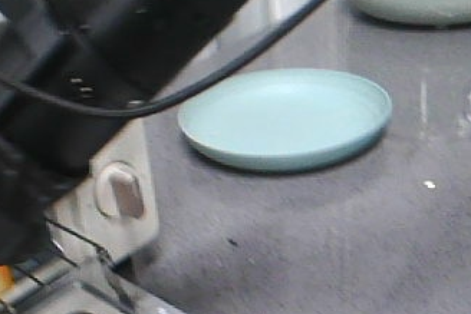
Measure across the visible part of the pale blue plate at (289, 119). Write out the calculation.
True span ~ 19.4 cm
Edges: (178, 120), (388, 120)
Span in pixels = 388 - 178 = 210 px
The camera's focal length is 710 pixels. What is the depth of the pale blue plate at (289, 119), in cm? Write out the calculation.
Depth = focal length * true span / span in pixels = 710 * 19.4 / 210 = 65.6 cm
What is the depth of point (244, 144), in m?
0.641
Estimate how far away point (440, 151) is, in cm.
59.0
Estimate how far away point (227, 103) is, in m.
0.713
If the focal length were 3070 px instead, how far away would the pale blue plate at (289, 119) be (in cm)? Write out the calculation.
Depth = focal length * true span / span in pixels = 3070 * 19.4 / 210 = 283.6 cm
